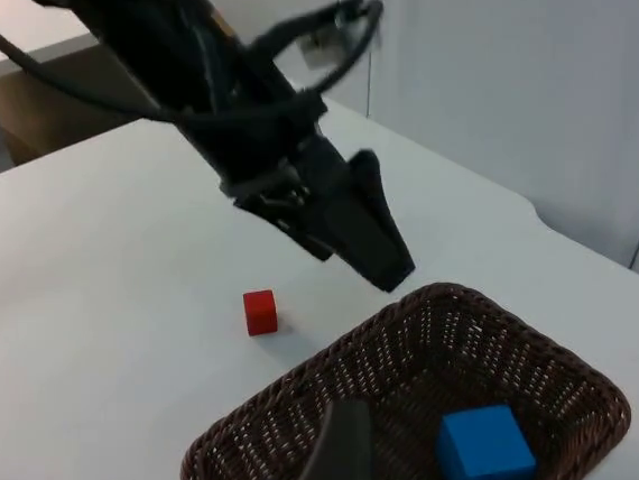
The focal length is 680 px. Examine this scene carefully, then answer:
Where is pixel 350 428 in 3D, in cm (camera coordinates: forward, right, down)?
(10.1, 0.5, 2.8)

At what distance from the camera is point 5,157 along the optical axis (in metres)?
1.34

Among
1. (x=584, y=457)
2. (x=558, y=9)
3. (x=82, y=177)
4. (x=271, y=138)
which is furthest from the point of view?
(x=82, y=177)

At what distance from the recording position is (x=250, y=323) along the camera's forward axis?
0.64m

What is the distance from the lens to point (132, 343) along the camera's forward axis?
0.64 meters

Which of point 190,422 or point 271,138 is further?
point 190,422

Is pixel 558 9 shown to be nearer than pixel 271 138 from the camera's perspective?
No

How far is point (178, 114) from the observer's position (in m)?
0.34

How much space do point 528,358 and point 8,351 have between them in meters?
0.46

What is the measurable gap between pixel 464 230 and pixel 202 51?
19.56 inches

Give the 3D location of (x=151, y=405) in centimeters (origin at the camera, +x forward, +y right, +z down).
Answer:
(58.5, -14.4, 14.3)

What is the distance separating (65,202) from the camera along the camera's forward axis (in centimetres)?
81.4

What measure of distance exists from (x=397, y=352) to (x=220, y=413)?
16.0 centimetres

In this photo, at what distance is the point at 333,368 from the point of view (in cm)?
53.6

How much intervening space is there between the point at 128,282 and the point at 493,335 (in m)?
0.37

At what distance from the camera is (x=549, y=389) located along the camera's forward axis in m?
0.55

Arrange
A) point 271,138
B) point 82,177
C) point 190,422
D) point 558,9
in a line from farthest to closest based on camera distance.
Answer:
point 82,177, point 558,9, point 190,422, point 271,138

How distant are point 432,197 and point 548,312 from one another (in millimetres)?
214

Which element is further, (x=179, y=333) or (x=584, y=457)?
(x=179, y=333)

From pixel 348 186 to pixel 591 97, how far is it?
45.5 centimetres

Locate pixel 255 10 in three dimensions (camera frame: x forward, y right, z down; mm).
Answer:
(1047, -97, -346)

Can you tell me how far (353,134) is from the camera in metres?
0.94

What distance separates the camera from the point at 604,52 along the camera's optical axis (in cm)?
66.9
